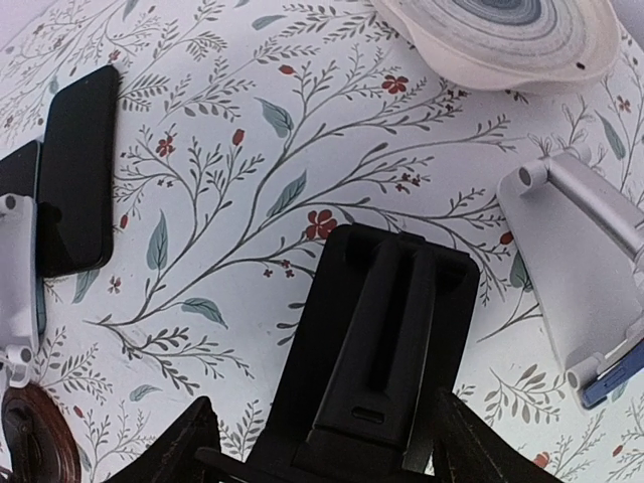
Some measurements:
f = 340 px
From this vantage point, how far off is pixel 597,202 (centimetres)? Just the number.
11

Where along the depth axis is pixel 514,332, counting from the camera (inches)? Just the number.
6

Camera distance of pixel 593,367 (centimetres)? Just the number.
12

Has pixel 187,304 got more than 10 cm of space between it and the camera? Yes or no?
Yes

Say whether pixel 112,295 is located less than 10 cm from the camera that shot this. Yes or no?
No

